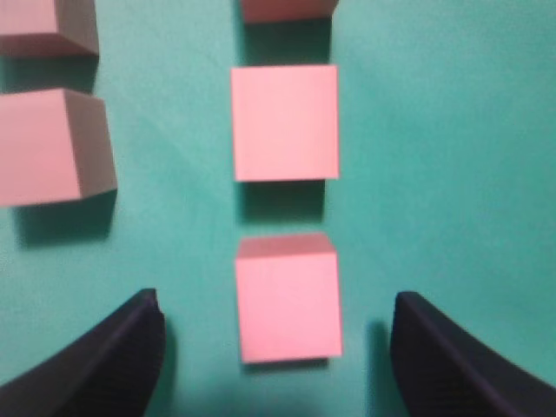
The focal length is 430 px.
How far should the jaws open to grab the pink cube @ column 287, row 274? 2.9 cm
